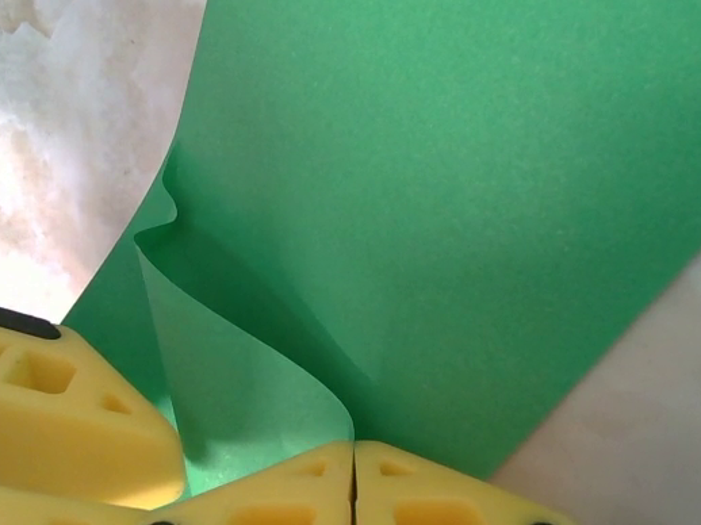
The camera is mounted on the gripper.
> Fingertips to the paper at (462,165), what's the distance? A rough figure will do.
2 in.
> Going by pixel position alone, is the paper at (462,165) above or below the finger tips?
Above.
